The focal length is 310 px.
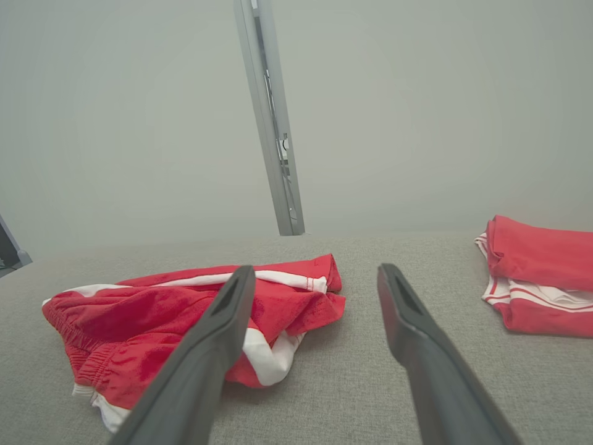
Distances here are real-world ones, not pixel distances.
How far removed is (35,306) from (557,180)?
95.5 centimetres

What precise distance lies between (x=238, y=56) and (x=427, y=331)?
75.0cm

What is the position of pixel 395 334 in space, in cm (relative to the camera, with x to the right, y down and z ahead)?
(2.6, 3.0, 7.8)

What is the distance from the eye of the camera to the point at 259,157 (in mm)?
772

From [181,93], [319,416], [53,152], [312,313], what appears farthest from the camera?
[53,152]

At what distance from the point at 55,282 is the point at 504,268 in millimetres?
601

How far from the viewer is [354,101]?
2.227ft

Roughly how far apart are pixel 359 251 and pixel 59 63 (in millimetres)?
877

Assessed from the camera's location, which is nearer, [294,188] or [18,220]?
[294,188]

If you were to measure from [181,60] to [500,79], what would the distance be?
0.675 m

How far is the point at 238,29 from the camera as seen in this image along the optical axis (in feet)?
2.213

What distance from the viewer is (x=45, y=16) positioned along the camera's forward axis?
0.750 meters

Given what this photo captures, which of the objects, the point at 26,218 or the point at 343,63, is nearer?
the point at 343,63

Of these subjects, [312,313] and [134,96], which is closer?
[312,313]

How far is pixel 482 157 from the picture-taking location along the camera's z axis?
0.652 meters

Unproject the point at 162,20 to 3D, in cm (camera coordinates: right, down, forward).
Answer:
(-28.9, -43.5, 69.9)

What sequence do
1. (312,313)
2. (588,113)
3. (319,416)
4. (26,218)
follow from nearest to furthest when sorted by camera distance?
(319,416) → (312,313) → (588,113) → (26,218)

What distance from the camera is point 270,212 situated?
82.4 centimetres

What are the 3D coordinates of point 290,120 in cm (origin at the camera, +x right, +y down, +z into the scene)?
(-1.3, -23.6, 73.0)

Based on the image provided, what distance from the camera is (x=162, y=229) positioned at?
3.023 feet

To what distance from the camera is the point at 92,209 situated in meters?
0.950

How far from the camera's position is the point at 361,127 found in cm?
69.5

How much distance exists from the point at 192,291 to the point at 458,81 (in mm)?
635
